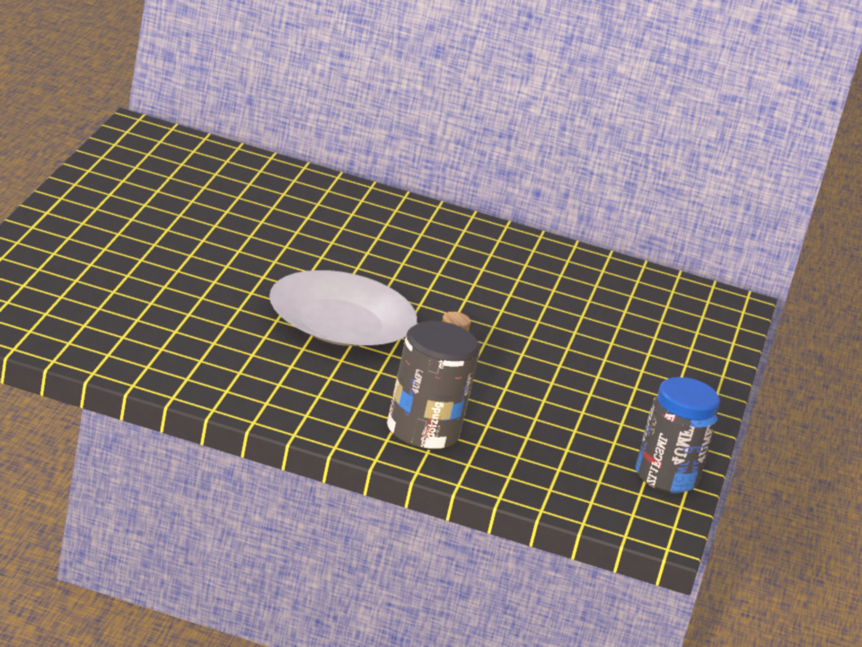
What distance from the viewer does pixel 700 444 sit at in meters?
2.46

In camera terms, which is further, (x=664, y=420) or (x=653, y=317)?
(x=653, y=317)

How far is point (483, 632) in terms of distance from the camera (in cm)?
331.3

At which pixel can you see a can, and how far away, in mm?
(433,385), 2429 mm

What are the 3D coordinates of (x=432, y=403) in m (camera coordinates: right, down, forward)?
(0.001, 0.078, 2.438)

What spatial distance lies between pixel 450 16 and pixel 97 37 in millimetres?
2290

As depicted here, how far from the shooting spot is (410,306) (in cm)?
268.3

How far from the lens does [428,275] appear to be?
9.189 feet

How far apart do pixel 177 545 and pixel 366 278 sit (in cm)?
79.1

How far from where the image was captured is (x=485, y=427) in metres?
2.53

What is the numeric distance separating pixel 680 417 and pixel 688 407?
0.049 feet

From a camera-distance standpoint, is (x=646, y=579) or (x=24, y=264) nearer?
(x=646, y=579)

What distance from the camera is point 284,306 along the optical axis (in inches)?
103.96

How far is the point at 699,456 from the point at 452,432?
0.25m

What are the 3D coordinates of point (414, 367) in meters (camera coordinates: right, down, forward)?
(-0.016, 0.043, 2.431)

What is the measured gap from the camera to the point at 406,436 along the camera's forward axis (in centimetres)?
246.2

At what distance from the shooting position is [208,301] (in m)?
2.65

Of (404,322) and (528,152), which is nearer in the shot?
(404,322)
